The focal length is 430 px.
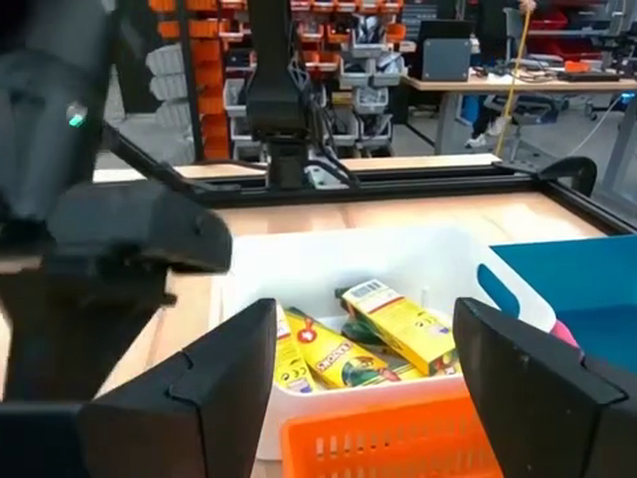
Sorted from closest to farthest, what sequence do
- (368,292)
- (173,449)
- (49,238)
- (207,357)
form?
1. (173,449)
2. (207,357)
3. (49,238)
4. (368,292)

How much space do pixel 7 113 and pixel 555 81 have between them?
250.4 cm

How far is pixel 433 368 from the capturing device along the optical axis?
267 millimetres

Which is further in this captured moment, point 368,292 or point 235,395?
point 368,292

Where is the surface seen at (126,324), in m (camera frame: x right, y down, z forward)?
(-0.071, 0.032, 0.160)

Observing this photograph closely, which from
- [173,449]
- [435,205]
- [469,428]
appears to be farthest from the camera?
[435,205]

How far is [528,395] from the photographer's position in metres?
0.074

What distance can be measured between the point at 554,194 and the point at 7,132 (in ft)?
2.065

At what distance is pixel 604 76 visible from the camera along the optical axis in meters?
2.219

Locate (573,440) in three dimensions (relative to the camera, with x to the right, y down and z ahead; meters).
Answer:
(0.038, 0.030, 0.063)

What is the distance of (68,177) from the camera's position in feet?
0.434

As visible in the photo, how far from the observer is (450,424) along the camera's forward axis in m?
0.222

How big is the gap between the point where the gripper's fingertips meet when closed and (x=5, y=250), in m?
0.103

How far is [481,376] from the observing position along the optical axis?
0.091 m

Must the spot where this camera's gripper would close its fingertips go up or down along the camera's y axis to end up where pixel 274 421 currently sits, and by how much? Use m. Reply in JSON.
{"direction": "down", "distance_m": 0.076}

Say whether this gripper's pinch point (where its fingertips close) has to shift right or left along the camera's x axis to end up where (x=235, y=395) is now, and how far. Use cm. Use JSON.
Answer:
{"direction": "left", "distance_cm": 2.6}

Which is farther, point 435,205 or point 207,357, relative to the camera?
point 435,205

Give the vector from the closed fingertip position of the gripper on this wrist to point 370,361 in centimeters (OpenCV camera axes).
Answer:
(2.4, 6.4, 18.2)

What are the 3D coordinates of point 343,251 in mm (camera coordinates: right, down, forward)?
(19, 10, 329)

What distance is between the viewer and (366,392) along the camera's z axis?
21.6 cm

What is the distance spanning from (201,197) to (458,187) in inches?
13.78

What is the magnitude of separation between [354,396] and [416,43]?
2153 millimetres

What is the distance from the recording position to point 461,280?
0.326m

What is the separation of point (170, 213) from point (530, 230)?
48.7 centimetres

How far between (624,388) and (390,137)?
7.421 ft

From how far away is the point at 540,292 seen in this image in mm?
359

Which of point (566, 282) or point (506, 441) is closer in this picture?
point (506, 441)
